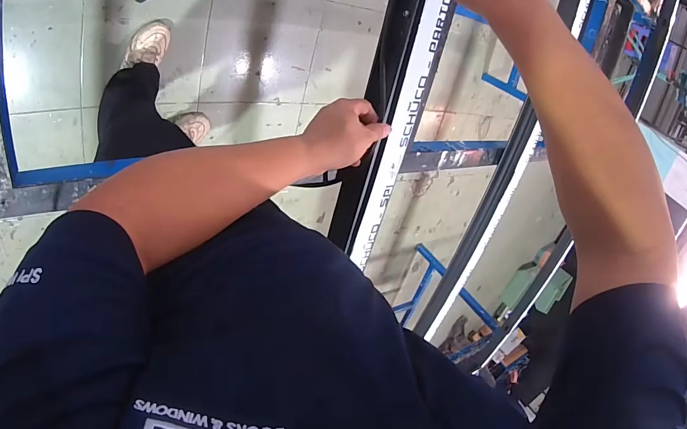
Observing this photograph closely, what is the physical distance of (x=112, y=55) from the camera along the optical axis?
966 millimetres

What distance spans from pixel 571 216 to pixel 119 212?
0.344 meters

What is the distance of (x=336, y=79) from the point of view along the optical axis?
1.468 m

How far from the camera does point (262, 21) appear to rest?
1.171m

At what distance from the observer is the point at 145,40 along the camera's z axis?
95.8cm

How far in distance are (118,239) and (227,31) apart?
1110 mm

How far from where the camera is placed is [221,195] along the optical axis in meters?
0.333

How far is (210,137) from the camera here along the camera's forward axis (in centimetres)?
131.5

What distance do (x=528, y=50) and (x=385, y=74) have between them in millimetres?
260

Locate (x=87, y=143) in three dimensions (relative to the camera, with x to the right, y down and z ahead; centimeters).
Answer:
(-85.5, -22.9, 108.0)

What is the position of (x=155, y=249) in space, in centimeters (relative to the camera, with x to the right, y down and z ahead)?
(-14.3, 2.8, 27.3)

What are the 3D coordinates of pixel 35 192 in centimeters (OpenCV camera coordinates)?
(-37.5, -2.2, 36.6)

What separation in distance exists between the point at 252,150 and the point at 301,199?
1.420 meters

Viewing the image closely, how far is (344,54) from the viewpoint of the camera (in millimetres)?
1408

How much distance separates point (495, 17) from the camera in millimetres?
289

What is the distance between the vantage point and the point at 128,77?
2.841 ft

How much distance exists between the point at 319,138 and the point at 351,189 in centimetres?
20.4
